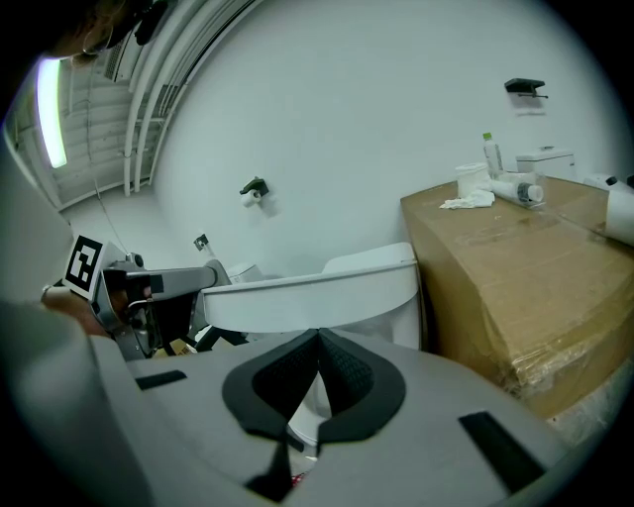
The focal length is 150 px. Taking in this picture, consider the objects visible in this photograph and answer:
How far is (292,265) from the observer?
1.150 metres

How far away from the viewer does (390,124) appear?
0.527 metres

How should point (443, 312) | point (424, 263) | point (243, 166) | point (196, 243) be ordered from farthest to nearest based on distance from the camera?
point (196, 243)
point (243, 166)
point (424, 263)
point (443, 312)

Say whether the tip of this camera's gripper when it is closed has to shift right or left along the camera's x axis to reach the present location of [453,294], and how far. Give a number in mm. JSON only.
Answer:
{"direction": "right", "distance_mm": 201}

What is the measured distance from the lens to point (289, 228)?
0.999m

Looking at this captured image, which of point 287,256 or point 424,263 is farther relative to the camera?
point 287,256

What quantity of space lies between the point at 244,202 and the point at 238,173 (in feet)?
0.893

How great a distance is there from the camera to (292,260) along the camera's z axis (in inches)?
44.30

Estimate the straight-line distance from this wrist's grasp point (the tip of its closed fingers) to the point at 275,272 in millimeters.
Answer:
1217

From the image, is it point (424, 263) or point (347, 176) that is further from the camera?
point (347, 176)

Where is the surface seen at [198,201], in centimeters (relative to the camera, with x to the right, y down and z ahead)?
(-123.7, -53.8, 124.7)

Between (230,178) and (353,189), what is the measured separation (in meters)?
0.930

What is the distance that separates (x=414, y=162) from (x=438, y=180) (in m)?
0.145

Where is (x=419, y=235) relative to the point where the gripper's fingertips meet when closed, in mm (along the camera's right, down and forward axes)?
(297, -107, 276)

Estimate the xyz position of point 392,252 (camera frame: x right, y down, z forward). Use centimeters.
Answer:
(29.5, -0.7, 56.1)

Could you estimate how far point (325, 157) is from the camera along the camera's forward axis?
28.05 inches

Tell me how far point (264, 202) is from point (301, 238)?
369 millimetres

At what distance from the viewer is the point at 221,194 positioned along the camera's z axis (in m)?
1.089

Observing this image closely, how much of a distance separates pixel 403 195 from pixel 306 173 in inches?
21.03

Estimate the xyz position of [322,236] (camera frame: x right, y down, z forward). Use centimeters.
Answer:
(2.2, -11.1, 93.7)

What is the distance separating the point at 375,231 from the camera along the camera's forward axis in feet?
2.620

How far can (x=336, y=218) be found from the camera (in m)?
0.851

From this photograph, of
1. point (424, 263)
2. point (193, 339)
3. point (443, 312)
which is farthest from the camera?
point (193, 339)

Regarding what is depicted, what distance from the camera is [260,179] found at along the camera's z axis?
87.8cm

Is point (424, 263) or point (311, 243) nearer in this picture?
point (424, 263)

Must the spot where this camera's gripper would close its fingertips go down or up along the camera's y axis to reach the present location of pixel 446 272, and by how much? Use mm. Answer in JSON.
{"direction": "up", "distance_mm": 22}

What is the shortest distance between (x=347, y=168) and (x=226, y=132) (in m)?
0.949
